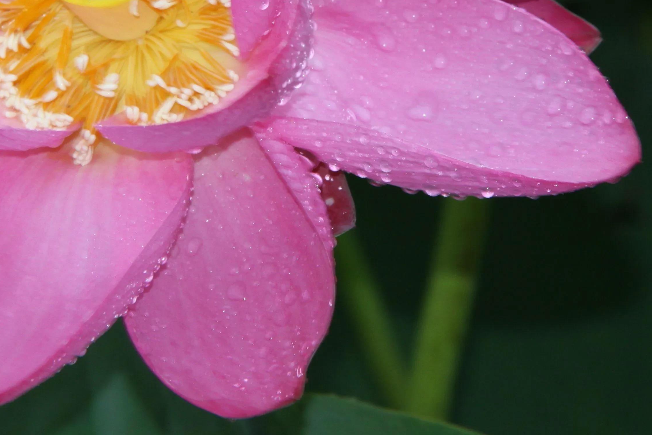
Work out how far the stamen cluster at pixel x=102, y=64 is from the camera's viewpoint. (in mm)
around 372 mm
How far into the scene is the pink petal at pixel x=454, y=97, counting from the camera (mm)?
around 322 mm
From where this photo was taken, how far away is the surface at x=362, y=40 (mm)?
around 332 mm
